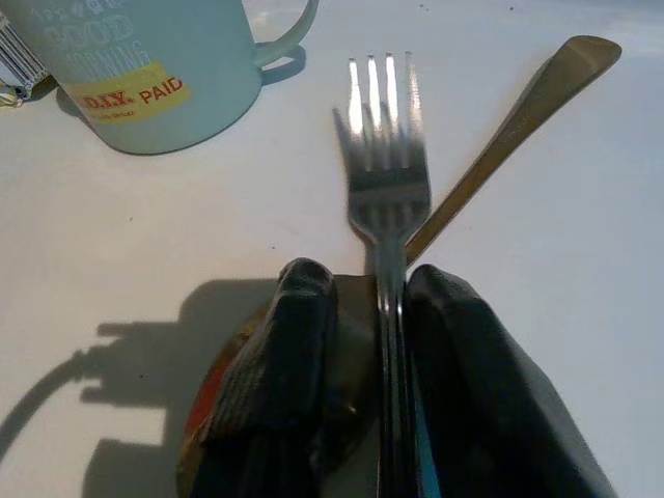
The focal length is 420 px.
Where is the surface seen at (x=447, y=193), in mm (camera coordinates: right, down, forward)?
(37, -18, 137)

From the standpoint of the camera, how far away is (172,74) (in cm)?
14.6

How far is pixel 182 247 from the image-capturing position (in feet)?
0.479

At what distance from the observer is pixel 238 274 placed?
135 mm

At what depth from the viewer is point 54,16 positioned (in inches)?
4.77

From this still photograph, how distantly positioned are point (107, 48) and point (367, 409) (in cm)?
13.2

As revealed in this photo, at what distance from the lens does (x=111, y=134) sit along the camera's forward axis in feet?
0.547

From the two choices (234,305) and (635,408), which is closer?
(635,408)

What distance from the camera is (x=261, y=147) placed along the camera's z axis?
6.59 inches

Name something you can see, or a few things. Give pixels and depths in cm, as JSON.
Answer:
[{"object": "silver fork", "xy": [386, 177], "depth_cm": 14.3}, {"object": "pale green mug", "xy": [145, 67], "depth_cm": 14.0}, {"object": "gold-handled utensil", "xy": [518, 115], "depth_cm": 15.3}]

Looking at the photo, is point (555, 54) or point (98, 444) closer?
point (98, 444)

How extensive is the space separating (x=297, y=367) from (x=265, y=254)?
79 millimetres

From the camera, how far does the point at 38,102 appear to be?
21.3 centimetres

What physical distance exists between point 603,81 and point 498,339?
14.4cm

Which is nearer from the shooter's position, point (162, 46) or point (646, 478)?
point (646, 478)

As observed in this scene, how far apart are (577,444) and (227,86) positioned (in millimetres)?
158

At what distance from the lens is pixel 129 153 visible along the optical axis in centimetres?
18.1

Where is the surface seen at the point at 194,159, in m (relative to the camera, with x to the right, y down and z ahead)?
(-0.057, -0.036, 0.170)
